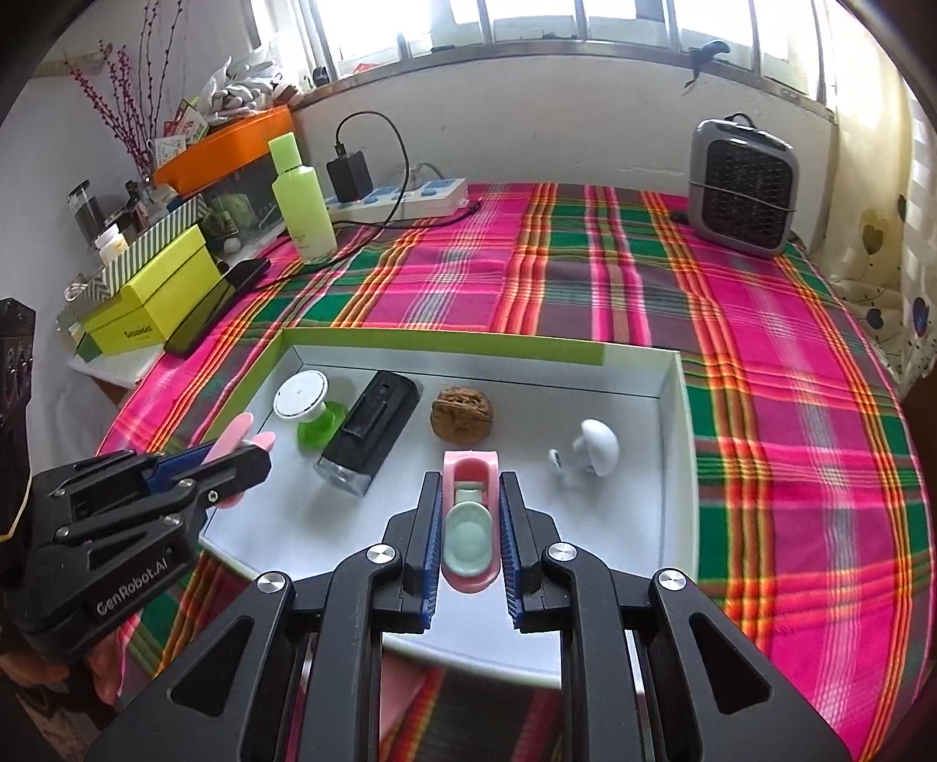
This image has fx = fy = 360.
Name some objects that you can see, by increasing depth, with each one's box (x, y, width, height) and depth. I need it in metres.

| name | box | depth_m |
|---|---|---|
| white shallow box | [202, 328, 497, 358] | 0.140 |
| white mushroom-shaped knob | [573, 419, 47, 58] | 0.144 |
| black plastic device | [315, 370, 104, 126] | 0.164 |
| brown walnut | [430, 387, 63, 60] | 0.169 |
| white mushroom-shaped knob | [273, 370, 56, 53] | 0.178 |
| light green bottle | [269, 132, 69, 132] | 0.302 |
| black plastic device | [165, 257, 106, 101] | 0.354 |
| orange storage box lid | [153, 106, 142, 92] | 0.366 |
| white power strip | [326, 178, 142, 45] | 0.370 |
| black power adapter | [327, 142, 47, 61] | 0.399 |

